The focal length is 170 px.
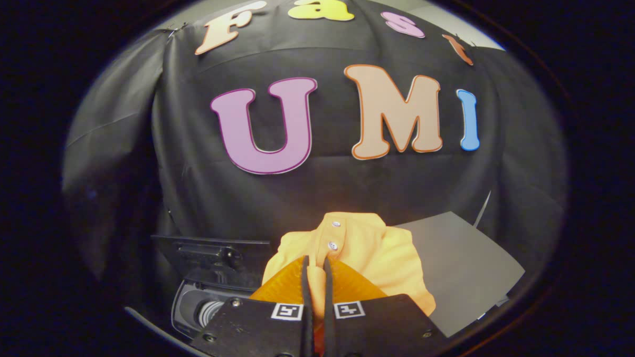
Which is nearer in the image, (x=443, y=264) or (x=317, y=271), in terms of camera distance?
(x=317, y=271)

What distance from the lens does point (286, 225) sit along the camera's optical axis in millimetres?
546

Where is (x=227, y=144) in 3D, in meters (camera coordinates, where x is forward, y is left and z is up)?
(0.452, 0.264, 0.117)

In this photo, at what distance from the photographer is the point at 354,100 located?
1.351 feet

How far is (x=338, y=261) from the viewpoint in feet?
0.406

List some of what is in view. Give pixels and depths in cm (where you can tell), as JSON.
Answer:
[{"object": "garment", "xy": [368, 254]}, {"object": "lid", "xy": [212, 254], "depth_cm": 27.1}]

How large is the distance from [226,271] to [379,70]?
28.14 inches

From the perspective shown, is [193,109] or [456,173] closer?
[193,109]

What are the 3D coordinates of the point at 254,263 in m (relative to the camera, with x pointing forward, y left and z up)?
(0.303, 0.134, -0.202)

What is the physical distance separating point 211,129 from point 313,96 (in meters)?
0.317

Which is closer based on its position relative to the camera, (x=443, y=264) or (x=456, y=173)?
(x=443, y=264)

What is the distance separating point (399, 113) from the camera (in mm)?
418

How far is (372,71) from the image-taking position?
0.375 metres

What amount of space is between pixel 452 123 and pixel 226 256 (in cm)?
77.3

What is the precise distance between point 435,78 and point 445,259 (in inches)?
23.17

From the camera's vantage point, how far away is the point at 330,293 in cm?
7.7

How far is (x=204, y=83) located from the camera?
36.8 centimetres

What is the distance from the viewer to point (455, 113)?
40.9cm
